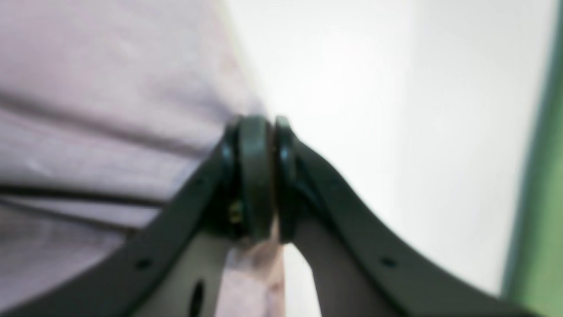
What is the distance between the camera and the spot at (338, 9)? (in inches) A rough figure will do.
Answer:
7 in
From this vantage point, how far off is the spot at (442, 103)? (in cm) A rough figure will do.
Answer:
18 cm
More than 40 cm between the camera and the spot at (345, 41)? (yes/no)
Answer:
no
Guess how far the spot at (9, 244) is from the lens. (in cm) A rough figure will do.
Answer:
12 cm
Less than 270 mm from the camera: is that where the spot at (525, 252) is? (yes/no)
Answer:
yes
